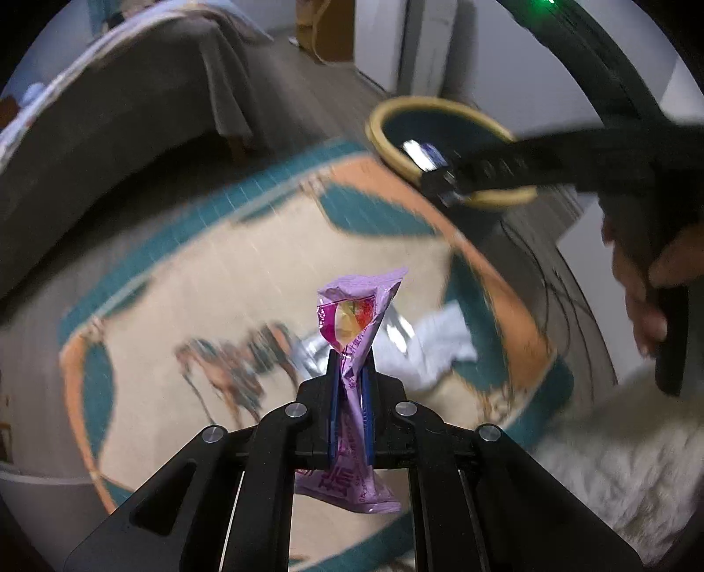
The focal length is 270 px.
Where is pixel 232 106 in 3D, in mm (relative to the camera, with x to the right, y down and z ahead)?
(-263, -403, 449)

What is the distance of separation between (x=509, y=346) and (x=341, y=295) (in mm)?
181

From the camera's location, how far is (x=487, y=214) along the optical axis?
30.1cm

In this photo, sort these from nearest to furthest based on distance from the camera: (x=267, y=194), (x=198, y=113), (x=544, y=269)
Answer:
1. (x=267, y=194)
2. (x=198, y=113)
3. (x=544, y=269)

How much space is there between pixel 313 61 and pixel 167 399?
5.560ft

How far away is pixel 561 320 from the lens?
1.576ft

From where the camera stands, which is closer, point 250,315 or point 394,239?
point 250,315

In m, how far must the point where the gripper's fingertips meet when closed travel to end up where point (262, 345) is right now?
0.122

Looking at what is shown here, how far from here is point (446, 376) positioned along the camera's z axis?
207mm

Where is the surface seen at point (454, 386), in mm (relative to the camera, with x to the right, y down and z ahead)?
(84, 79, 203)

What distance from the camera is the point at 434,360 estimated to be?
0.204 metres

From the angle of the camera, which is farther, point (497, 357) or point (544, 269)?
point (544, 269)

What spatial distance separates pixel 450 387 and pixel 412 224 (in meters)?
0.165

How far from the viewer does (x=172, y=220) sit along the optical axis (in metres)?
0.571

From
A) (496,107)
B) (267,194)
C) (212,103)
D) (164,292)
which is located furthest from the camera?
(496,107)

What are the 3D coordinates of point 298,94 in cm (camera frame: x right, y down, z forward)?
(-22.0, -80.7, 88.5)

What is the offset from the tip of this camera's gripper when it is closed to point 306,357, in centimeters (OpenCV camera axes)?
(-3.9, 2.0, 8.9)

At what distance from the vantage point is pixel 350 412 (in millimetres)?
99

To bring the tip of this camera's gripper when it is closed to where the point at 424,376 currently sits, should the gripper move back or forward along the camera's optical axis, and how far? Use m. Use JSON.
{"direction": "forward", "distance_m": 0.067}

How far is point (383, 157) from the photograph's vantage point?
30.6 cm

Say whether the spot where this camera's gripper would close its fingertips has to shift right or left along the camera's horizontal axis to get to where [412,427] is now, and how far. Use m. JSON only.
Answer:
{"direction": "right", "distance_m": 0.018}

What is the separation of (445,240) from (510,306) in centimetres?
9.4

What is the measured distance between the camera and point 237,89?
17.75 inches

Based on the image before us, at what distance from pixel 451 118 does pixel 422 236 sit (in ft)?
0.974

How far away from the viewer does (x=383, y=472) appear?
0.586 feet

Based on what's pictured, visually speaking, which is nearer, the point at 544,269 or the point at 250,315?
the point at 250,315

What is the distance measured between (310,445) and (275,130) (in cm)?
91.2
